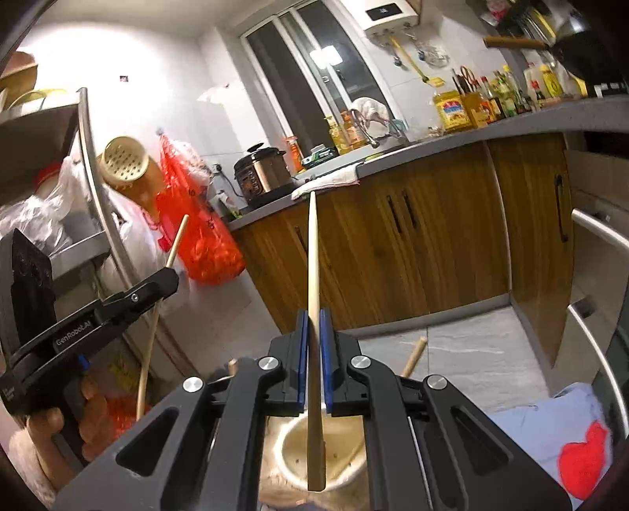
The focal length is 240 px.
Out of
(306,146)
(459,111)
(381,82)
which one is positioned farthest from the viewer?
(306,146)

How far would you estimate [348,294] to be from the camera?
42.26 inches

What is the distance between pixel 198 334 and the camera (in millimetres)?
853

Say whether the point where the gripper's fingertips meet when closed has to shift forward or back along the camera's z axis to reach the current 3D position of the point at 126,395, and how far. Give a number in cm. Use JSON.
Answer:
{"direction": "forward", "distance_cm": 28.1}

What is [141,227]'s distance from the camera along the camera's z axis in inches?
22.58

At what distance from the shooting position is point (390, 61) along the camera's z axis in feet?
3.328

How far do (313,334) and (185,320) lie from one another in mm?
881

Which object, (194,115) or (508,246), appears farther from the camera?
(194,115)

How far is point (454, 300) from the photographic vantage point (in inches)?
36.02

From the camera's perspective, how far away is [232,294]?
108.7 cm

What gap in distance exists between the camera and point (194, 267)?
0.832 metres

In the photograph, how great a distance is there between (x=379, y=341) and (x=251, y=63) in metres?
2.094

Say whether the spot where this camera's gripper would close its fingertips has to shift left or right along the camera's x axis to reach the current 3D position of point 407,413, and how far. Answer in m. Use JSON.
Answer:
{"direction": "right", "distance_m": 0.030}

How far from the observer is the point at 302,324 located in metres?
0.103

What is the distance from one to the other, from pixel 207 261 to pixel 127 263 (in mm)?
492

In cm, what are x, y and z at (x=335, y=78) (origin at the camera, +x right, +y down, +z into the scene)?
(16.0, -121.4, 129.8)

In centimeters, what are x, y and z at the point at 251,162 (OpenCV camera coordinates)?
(-29.4, -46.7, 109.0)

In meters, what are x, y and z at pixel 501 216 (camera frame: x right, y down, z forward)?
(0.729, -0.159, 0.707)

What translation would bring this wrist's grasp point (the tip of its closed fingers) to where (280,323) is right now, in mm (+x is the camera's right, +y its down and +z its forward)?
(-170, 327, 1169)

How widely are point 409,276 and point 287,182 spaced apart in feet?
2.403

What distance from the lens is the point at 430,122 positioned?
3.416 feet

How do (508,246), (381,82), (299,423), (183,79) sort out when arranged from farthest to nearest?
1. (381,82)
2. (183,79)
3. (508,246)
4. (299,423)

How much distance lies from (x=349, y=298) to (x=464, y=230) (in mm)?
582

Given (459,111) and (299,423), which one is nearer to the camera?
(299,423)

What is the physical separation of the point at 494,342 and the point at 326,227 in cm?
86.6

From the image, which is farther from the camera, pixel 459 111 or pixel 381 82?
pixel 381 82

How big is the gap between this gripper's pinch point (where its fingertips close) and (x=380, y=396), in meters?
0.070
